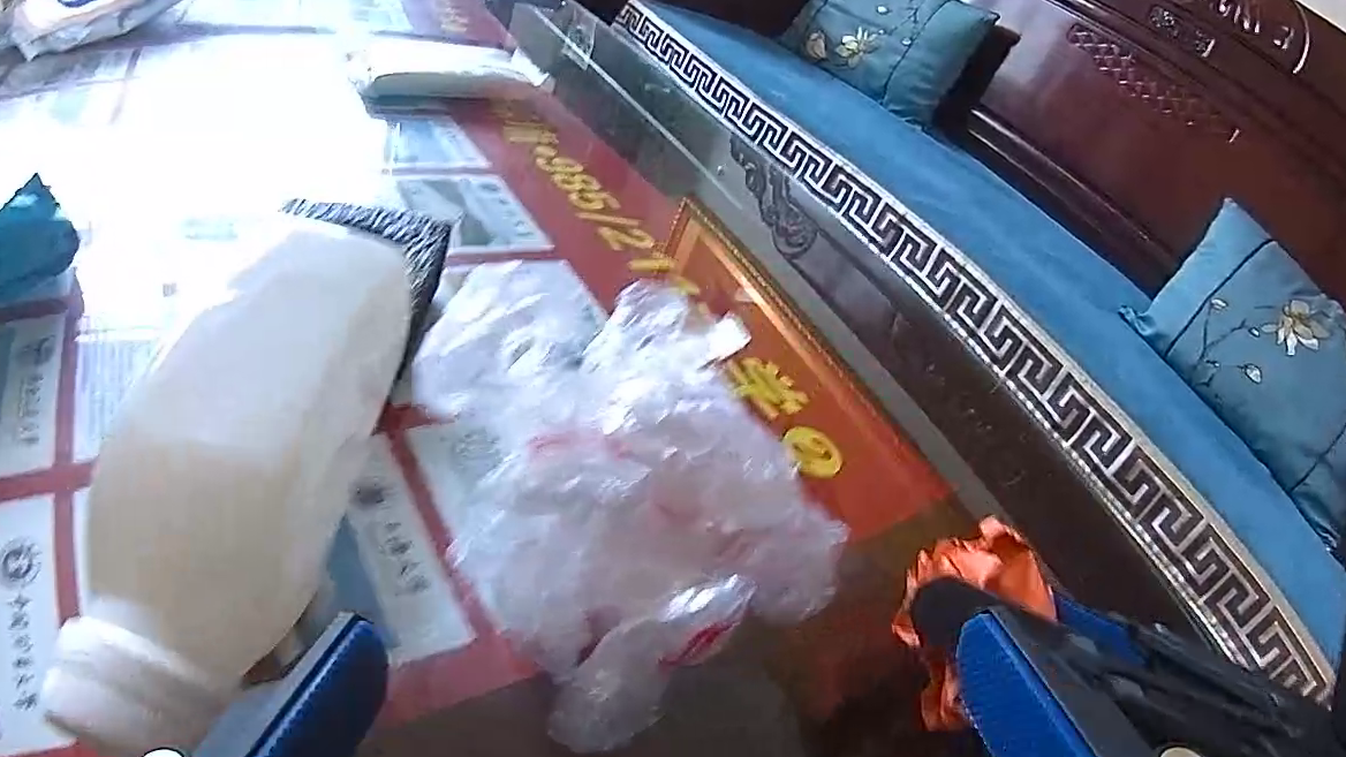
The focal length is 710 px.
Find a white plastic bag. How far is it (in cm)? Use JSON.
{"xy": [641, 511], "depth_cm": 14.1}
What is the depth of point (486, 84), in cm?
40.4
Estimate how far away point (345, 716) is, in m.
0.09
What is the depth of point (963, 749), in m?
0.18
